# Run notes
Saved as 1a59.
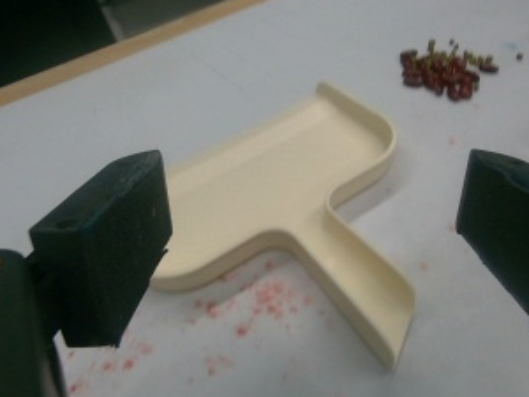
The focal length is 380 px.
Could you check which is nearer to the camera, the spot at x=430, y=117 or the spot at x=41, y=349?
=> Depth-wise, of the spot at x=430, y=117 and the spot at x=41, y=349, the nearer is the spot at x=41, y=349.
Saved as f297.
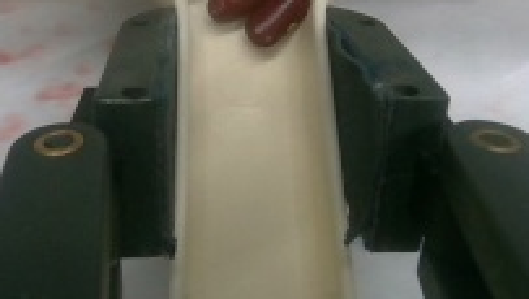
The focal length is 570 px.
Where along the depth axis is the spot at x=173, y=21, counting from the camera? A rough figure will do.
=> Measured from the camera, the spot at x=173, y=21 is 9 cm away.
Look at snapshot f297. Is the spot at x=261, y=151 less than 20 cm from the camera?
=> Yes.
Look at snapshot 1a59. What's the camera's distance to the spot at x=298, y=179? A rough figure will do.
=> From the lens, the spot at x=298, y=179 is about 24 cm away.
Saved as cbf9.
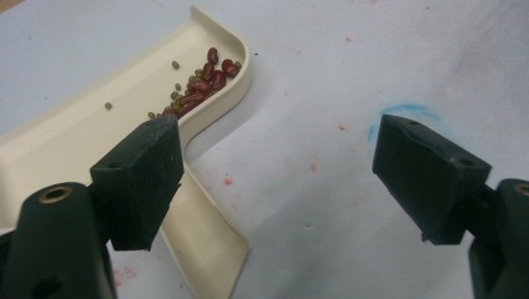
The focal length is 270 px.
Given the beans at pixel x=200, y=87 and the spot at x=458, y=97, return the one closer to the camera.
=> Of the beans at pixel x=200, y=87 and the spot at x=458, y=97, the shallower in depth is the spot at x=458, y=97.
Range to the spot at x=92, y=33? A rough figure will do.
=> In this image, the depth of the spot at x=92, y=33 is roughly 24 cm.
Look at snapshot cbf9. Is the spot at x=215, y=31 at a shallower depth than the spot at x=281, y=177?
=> No.
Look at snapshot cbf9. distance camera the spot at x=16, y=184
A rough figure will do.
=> Measured from the camera, the spot at x=16, y=184 is 17 cm away.
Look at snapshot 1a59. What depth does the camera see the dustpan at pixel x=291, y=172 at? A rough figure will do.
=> The dustpan at pixel x=291, y=172 appears at a camera distance of 25 cm.
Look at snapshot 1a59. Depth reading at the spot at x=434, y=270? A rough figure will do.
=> Seen from the camera, the spot at x=434, y=270 lies at a depth of 18 cm.
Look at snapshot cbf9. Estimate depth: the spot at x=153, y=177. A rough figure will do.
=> The spot at x=153, y=177 lies at roughly 8 cm from the camera.
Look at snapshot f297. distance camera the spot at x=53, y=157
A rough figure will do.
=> In camera coordinates, the spot at x=53, y=157 has a depth of 6 cm.
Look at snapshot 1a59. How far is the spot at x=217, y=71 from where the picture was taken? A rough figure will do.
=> In camera coordinates, the spot at x=217, y=71 has a depth of 36 cm.
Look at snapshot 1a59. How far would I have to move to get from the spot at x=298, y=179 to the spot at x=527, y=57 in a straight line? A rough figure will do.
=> The segment joining the spot at x=298, y=179 and the spot at x=527, y=57 has a length of 22 cm.
